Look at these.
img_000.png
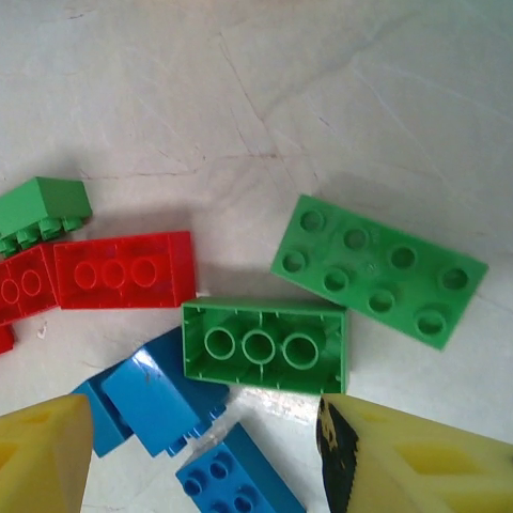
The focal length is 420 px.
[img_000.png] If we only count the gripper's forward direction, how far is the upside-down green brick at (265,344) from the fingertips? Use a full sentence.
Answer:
The along-axis distance from the fingertips to the upside-down green brick at (265,344) works out to 0.067 meters.
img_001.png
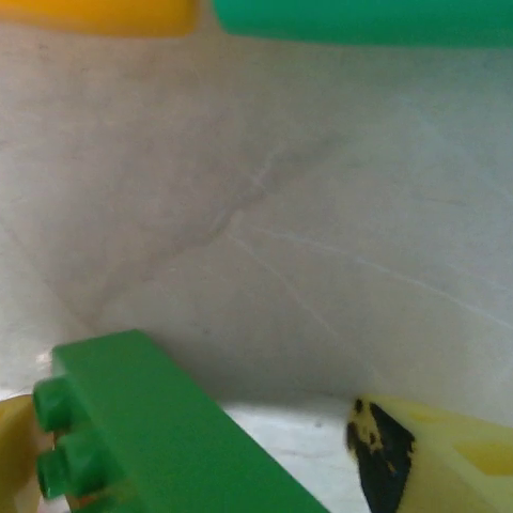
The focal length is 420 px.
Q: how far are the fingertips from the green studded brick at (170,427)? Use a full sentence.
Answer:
The distance separating the green studded brick at (170,427) from the fingertips is 0.030 meters.
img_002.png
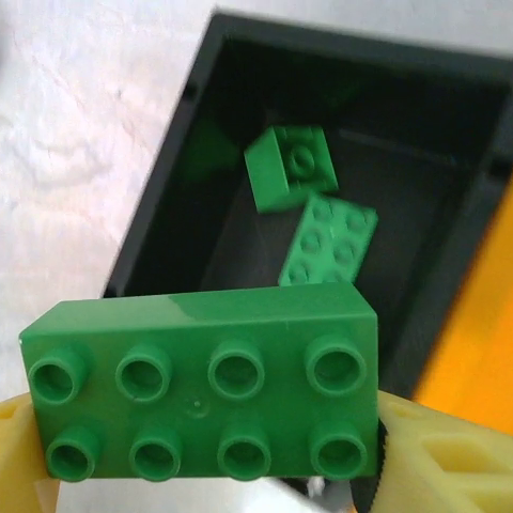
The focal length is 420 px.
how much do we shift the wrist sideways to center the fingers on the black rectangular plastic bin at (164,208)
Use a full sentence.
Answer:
The arm's lateral step to align the jaws with the black rectangular plastic bin at (164,208) is 0.015 meters left.
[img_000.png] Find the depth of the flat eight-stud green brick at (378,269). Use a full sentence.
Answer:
The flat eight-stud green brick at (378,269) sits 0.141 meters from the camera.
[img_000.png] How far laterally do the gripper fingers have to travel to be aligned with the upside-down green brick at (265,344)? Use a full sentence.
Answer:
The lateral shift required before the jaws line up with the upside-down green brick at (265,344) is 0.025 meters right.
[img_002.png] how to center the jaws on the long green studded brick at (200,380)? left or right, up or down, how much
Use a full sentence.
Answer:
For a straight-on approach to the long green studded brick at (200,380), shift the end effector 0.001 meters left and 0.021 meters up.
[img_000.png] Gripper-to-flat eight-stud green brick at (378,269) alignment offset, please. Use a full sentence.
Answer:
To center the flat eight-stud green brick at (378,269) on the tool axis, the gripper moves 0.060 meters right and 0.007 meters up.
